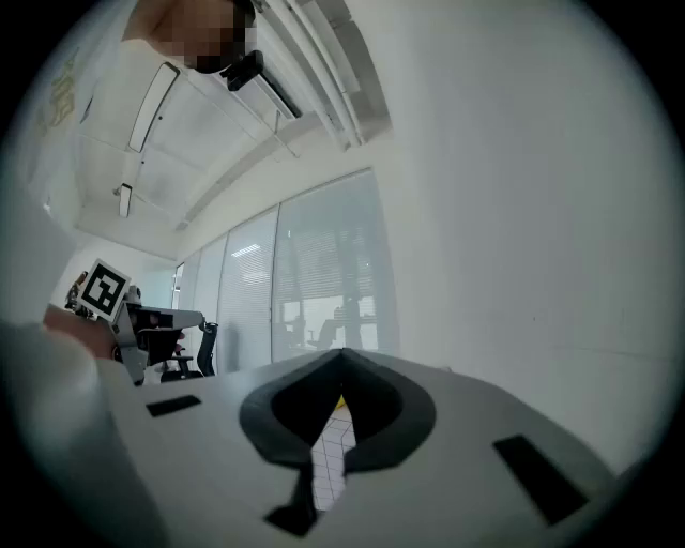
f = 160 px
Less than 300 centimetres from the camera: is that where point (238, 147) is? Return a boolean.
True
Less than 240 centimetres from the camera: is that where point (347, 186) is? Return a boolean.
True
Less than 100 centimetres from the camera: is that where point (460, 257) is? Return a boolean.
True
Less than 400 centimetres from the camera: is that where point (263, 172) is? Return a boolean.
True
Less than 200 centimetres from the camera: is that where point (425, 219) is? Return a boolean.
True
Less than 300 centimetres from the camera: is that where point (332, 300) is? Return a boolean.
True
